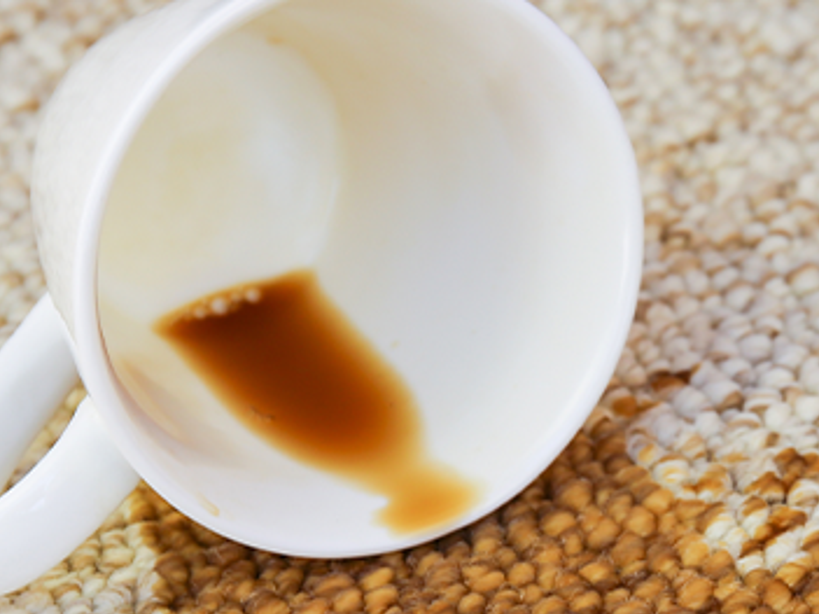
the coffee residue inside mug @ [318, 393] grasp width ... 0.020m
